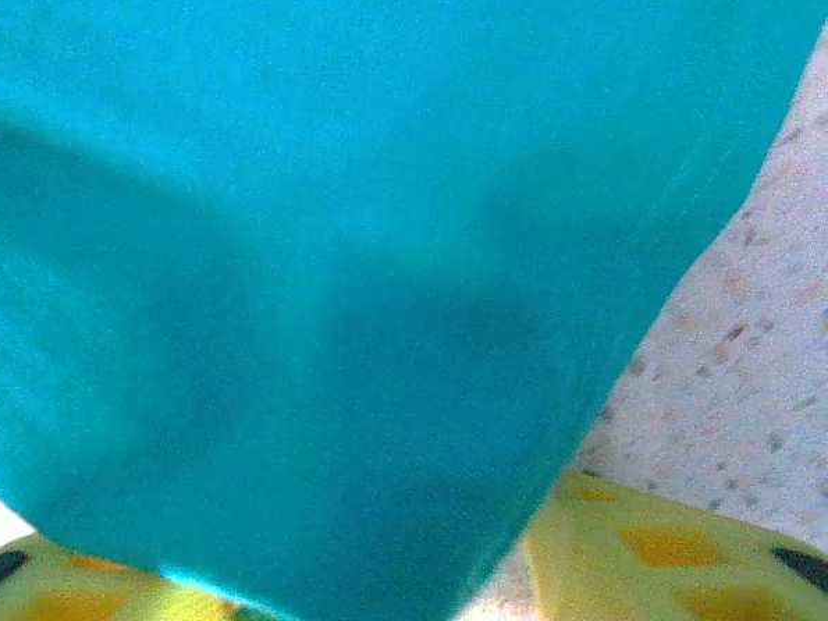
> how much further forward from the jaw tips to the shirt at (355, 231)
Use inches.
0.8 in.
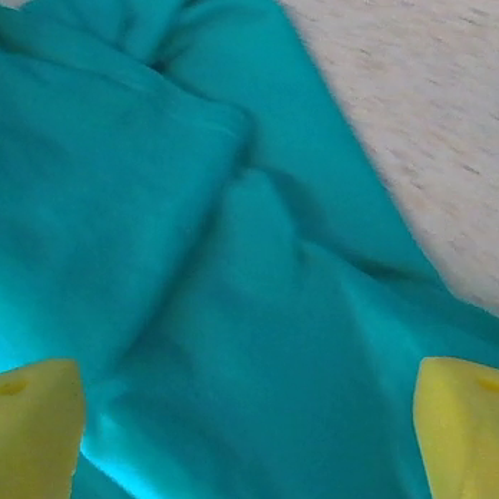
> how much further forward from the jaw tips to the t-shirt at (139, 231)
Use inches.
4.3 in.
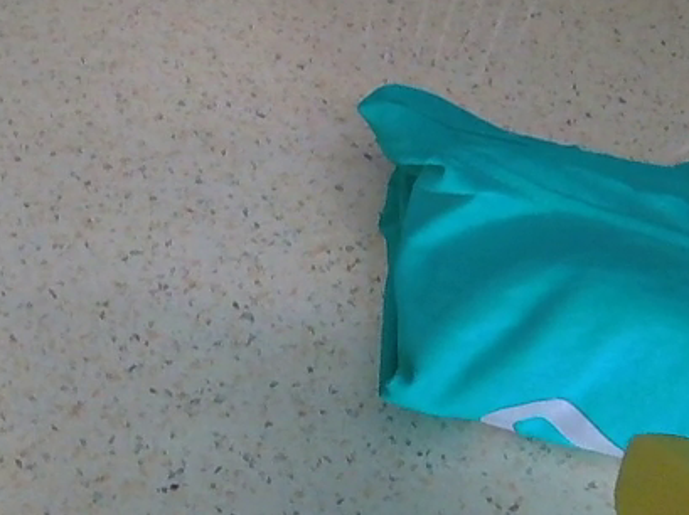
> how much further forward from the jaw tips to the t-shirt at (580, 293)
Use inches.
4.0 in.
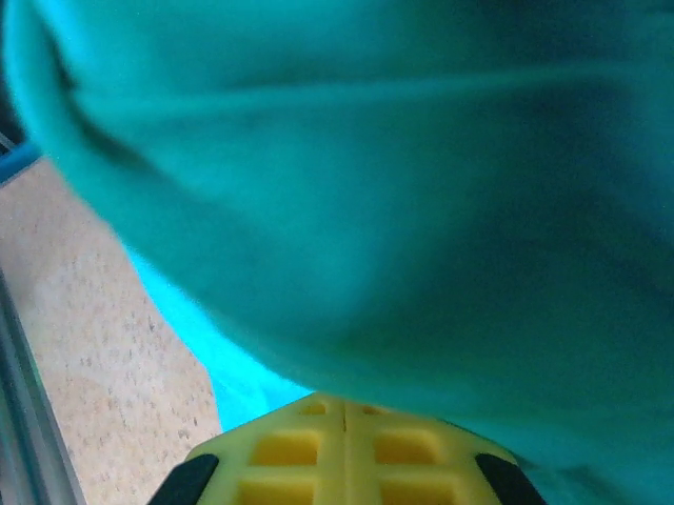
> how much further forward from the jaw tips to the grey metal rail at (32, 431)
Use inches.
5.3 in.
